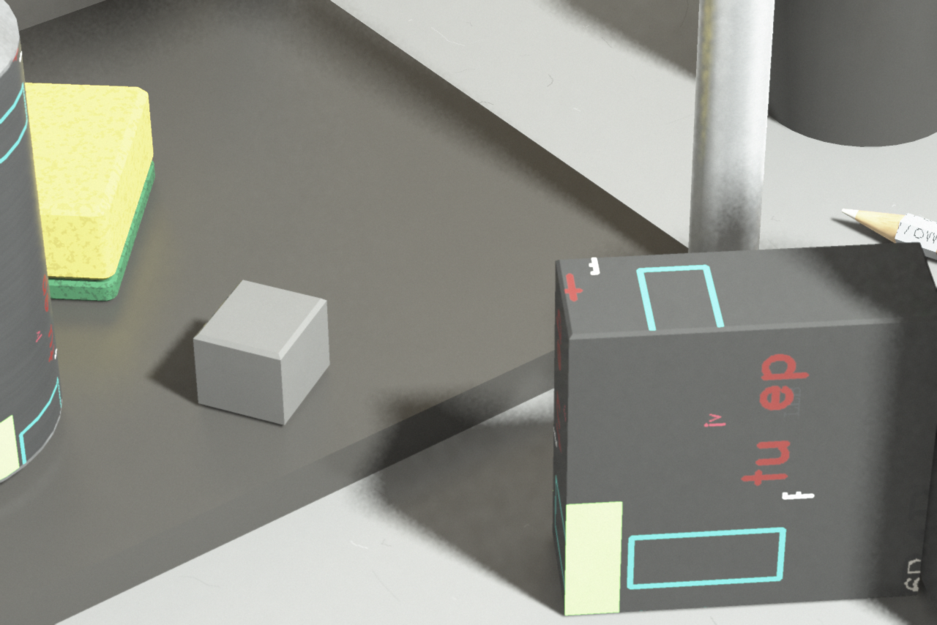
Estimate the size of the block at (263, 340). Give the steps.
Actual span: about 3.2 cm
Endpoints: (245, 415), (277, 288)
Apparent span = sqrt((277 - 245)^2 + (415 - 288)^2) = 131 px
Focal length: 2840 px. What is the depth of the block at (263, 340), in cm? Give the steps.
Depth = focal length * actual span / apparent span = 2840 * 3.2 / 131 = 69.4 cm
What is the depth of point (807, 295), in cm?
60.7
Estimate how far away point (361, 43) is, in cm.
82.5
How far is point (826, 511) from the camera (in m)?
0.629
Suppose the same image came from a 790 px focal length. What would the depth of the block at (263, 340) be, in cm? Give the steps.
Depth = focal length * actual span / apparent span = 790 * 3.2 / 131 = 19.3 cm
